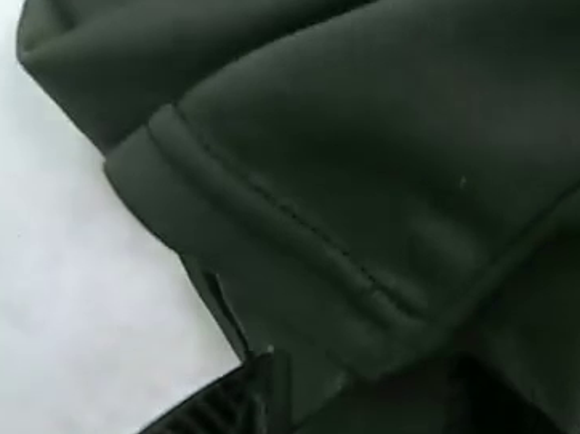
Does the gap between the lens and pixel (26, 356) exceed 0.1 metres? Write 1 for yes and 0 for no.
1
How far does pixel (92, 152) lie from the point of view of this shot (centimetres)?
20.8 centimetres
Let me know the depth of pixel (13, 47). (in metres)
0.206 metres
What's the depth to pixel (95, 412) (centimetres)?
21.9 centimetres
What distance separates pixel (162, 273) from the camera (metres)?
0.210 metres
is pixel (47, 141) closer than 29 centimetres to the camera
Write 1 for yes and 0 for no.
1
